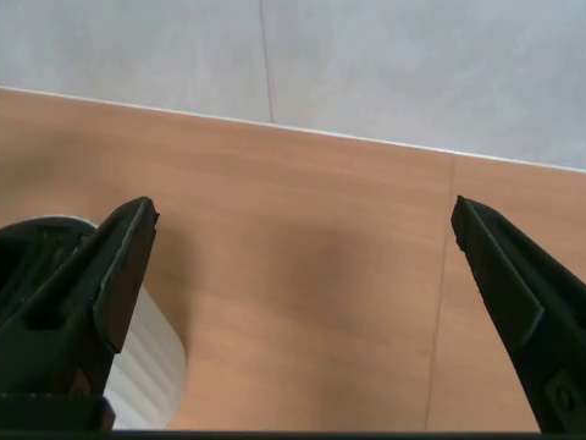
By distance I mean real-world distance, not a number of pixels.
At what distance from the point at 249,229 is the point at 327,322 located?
0.566ft

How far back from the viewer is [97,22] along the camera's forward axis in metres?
0.67

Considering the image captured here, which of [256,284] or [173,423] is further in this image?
[256,284]

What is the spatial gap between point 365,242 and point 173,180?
1.036 ft

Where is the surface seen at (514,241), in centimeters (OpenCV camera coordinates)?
(5.4, 0.5, 10.1)

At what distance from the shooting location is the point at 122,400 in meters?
0.31

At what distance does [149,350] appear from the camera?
1.096ft

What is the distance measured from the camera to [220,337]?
44.8 centimetres

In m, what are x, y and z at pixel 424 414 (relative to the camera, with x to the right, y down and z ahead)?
(0.124, 0.185, 0.387)

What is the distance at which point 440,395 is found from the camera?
39.9cm

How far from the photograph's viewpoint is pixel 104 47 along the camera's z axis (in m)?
0.70

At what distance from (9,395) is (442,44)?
1.936 feet

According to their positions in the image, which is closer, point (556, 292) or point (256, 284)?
point (556, 292)

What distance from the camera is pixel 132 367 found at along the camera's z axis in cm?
30.8

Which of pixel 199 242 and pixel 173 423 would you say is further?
pixel 199 242

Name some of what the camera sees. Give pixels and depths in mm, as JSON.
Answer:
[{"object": "holder", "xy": [151, 348], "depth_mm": 340}]

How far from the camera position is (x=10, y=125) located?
785 mm

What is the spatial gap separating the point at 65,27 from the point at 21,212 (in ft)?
1.14
